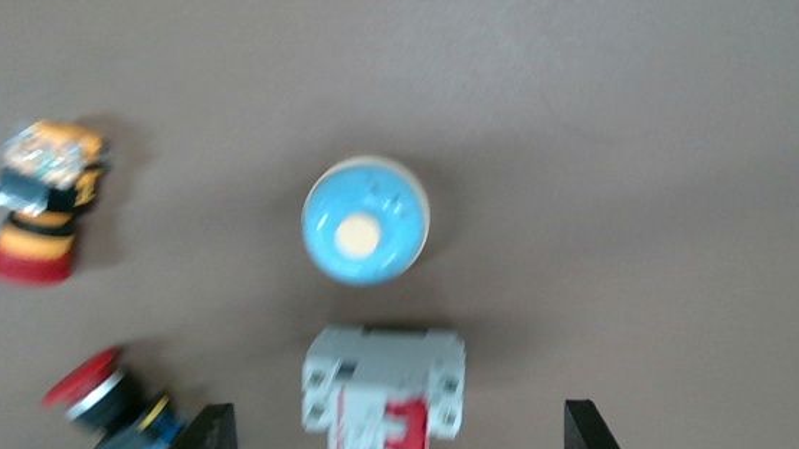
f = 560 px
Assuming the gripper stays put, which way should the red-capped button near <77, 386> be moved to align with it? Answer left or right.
Right
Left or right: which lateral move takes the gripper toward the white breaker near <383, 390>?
Left
